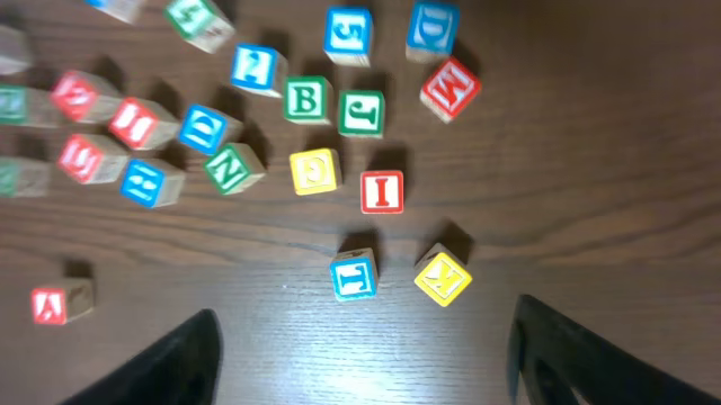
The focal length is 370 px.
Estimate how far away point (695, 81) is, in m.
0.25
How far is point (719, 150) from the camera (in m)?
0.25
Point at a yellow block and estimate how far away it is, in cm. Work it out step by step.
Pixel: (313, 163)
Opposite edges: (292, 175), (336, 168)
Span in pixels = √((336 − 292)² + (175 − 168)²) = 45 px
Actual span ≈ 3.3 cm
Distance from the camera = focal length × actual span / span in pixels = 370 × 3.3 / 45 = 27.1 cm
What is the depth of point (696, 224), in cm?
26.1
